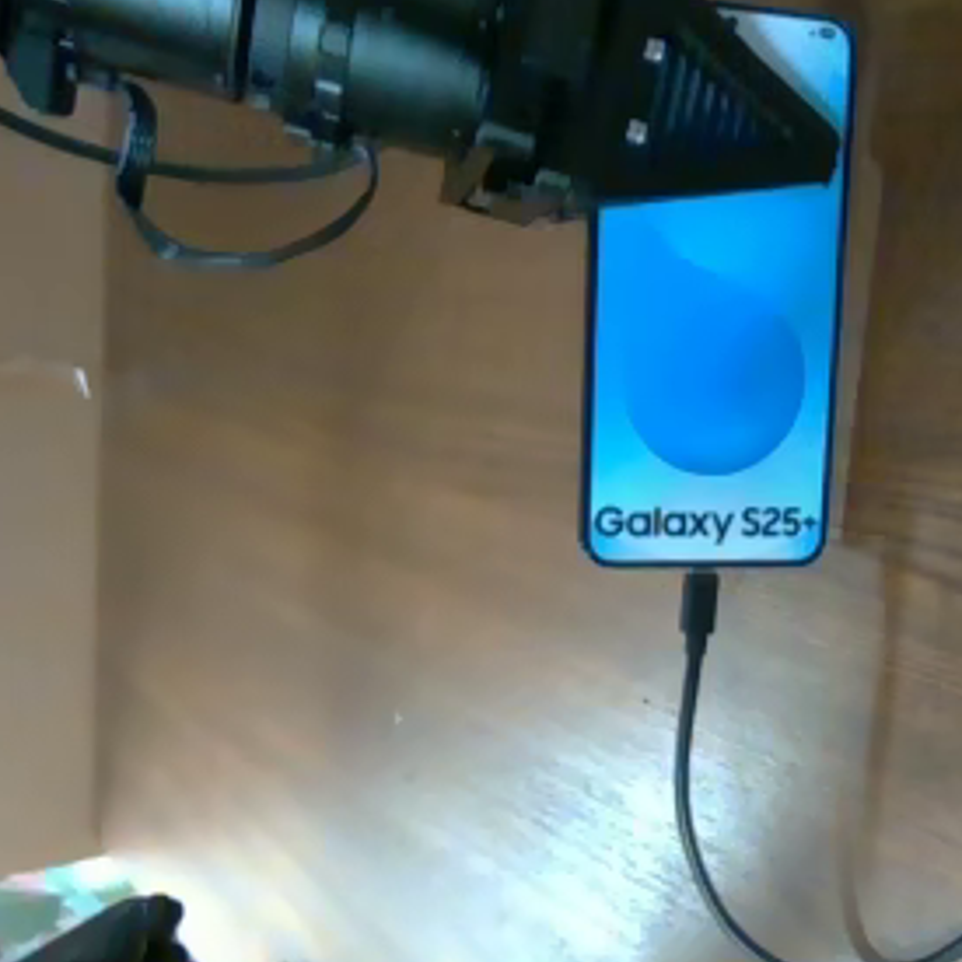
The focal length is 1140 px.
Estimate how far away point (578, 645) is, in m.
0.452
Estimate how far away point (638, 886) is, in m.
0.430
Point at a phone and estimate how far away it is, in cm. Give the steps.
Pixel: (718, 271)
Edges: (588, 281), (843, 296)
Span in pixels = sqrt((843 - 588)^2 + (296 - 281)^2) = 255 px
True span: about 7.4 cm
Depth = focal length * true span / span in pixels = 1140 * 7.4 / 255 = 33.1 cm
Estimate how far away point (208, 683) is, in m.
0.739
